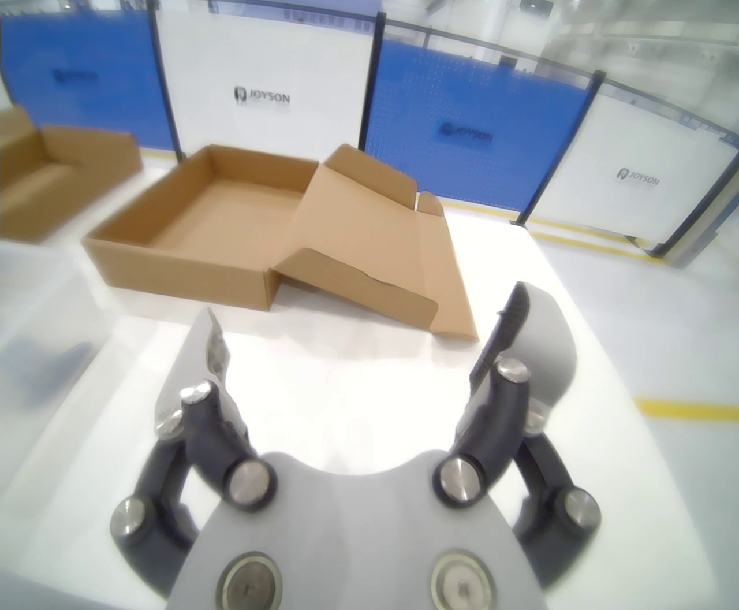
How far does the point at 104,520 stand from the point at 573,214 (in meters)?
3.310

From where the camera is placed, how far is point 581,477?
0.254m

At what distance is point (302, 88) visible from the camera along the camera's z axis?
192.2 centimetres

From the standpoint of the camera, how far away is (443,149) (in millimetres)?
2143

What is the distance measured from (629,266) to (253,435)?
340.0 centimetres

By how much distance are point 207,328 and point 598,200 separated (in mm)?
3293

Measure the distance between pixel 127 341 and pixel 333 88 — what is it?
2.212 m

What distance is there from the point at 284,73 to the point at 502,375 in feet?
8.013

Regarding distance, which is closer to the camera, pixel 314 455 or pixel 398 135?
pixel 314 455

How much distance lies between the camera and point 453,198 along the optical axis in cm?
244.6

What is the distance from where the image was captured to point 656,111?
1.866m

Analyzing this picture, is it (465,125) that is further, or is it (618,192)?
(618,192)

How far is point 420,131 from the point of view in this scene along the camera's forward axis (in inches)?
81.08

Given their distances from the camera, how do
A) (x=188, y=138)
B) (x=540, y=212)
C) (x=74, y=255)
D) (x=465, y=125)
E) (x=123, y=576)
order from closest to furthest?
1. (x=123, y=576)
2. (x=74, y=255)
3. (x=465, y=125)
4. (x=188, y=138)
5. (x=540, y=212)

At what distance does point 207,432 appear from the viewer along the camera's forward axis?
0.070 m

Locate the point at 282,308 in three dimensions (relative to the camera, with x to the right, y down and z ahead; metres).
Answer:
(-0.101, 0.017, 0.345)

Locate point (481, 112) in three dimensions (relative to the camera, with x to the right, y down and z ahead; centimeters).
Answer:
(85.4, -131.6, 195.4)

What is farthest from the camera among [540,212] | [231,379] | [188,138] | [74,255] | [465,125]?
[540,212]

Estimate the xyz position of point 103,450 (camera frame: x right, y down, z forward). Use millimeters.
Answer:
(-215, 129, 215)

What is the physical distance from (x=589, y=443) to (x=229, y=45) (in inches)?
103.65

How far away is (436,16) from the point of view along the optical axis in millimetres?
1635

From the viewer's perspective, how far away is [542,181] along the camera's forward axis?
7.539ft

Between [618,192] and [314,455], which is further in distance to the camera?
[618,192]
